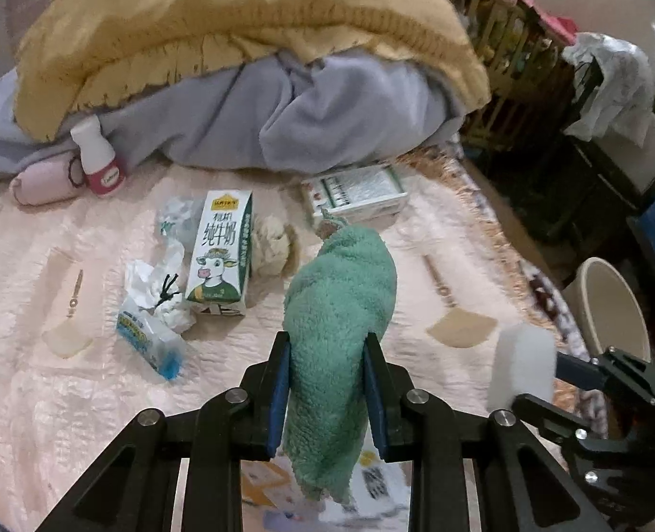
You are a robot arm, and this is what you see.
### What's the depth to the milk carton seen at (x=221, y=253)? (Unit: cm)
I'd estimate 23.2 cm.

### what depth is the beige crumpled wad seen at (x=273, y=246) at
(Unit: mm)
Its depth is about 239 mm.

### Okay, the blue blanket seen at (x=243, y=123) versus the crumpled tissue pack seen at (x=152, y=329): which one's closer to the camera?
Looks like the crumpled tissue pack.

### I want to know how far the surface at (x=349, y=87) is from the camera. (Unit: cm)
Looks like 23.6 cm.

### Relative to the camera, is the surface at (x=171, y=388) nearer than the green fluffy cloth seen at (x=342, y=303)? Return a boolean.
false

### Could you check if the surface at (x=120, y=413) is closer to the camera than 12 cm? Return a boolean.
false

